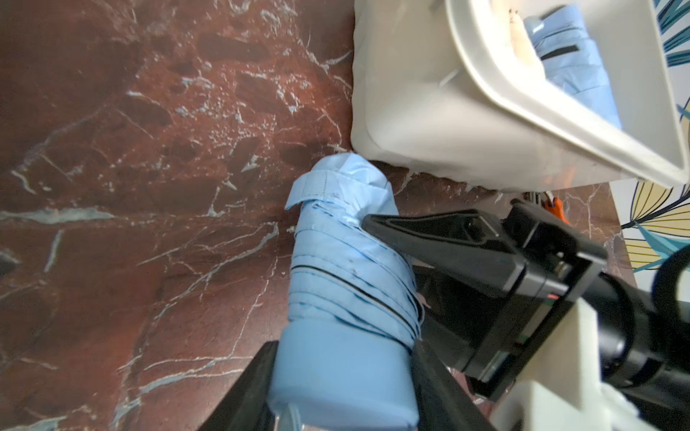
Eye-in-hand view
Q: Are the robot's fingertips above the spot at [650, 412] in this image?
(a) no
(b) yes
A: b
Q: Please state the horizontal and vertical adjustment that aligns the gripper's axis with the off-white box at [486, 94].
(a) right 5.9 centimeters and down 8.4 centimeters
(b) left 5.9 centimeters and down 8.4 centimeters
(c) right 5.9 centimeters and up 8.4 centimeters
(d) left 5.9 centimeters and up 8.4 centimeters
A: c
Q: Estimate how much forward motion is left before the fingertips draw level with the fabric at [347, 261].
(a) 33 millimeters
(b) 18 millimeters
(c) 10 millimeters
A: a
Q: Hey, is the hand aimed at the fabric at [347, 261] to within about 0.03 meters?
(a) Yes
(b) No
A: a
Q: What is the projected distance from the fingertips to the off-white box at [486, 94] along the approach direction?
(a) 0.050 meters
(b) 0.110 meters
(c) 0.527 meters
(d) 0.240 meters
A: a
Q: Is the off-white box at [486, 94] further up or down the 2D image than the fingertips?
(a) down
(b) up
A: b
